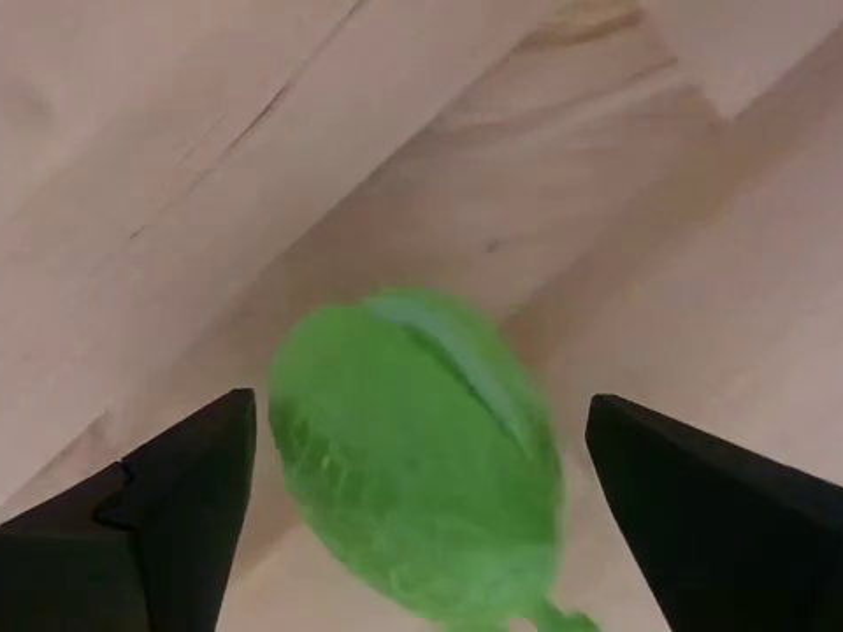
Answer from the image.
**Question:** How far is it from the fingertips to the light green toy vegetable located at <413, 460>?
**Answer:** 0.01 meters

